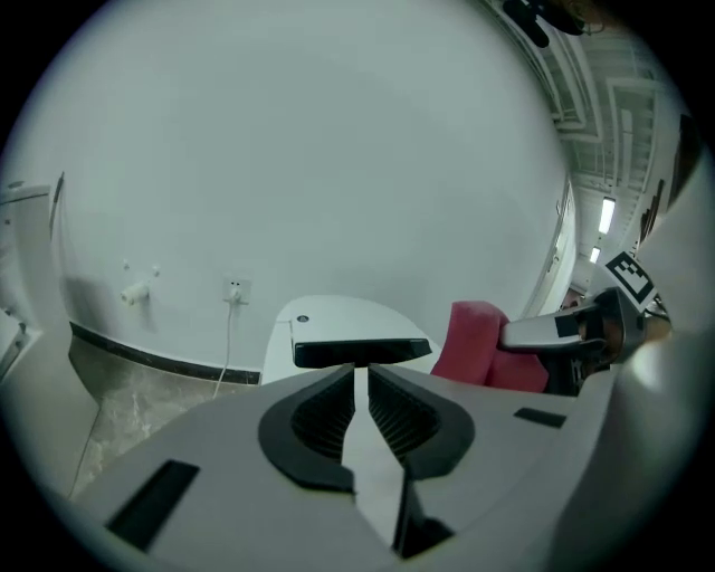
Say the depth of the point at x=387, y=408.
It's 9 cm away.
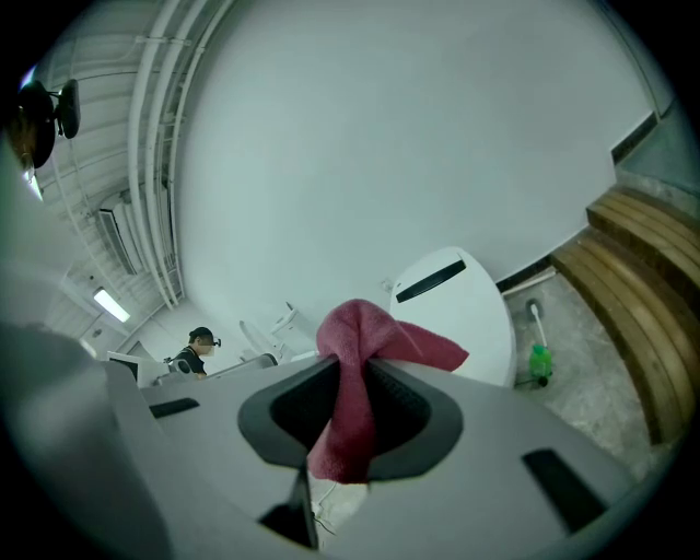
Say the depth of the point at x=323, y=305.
It's 134 cm away.
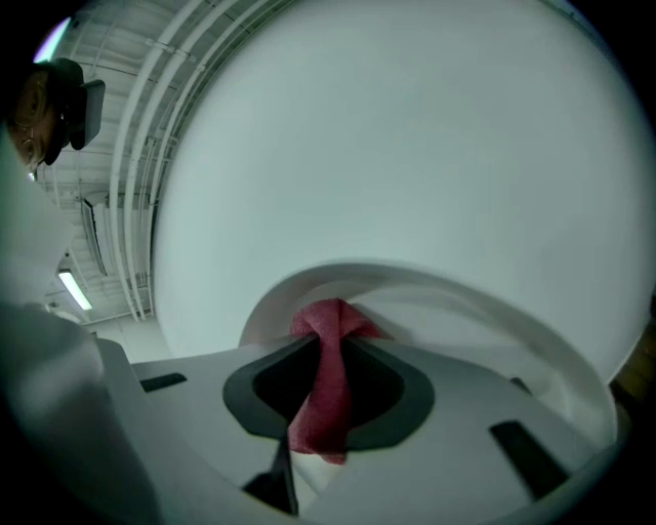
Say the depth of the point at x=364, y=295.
It's 13 cm away.
